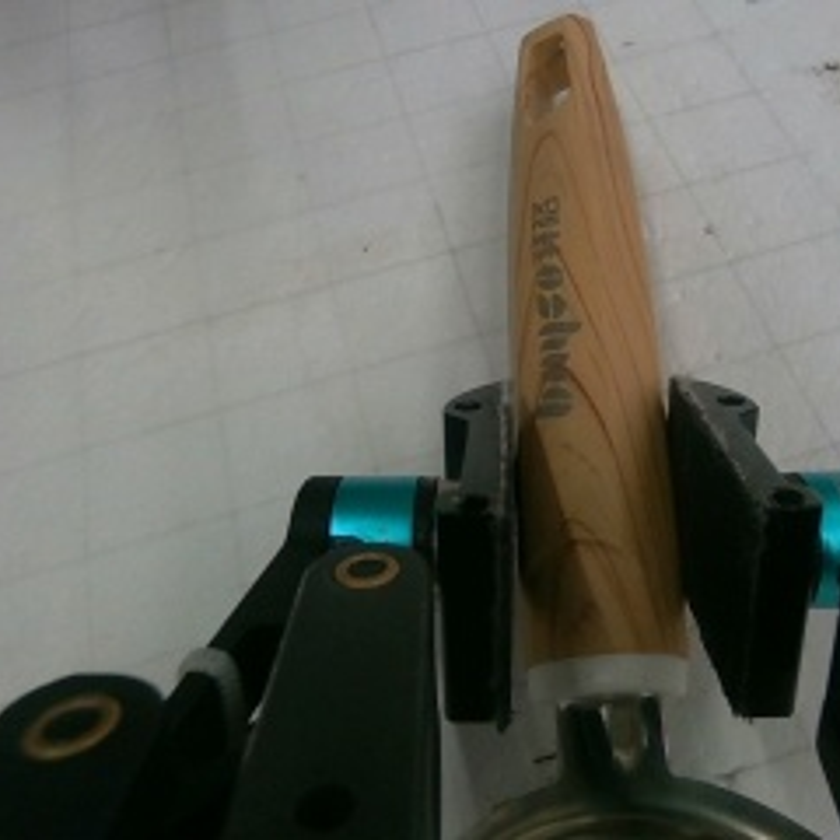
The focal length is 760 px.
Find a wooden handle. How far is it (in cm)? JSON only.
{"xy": [600, 558], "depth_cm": 8.2}
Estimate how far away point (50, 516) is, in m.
0.125
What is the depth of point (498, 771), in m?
0.102
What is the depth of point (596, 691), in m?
0.077
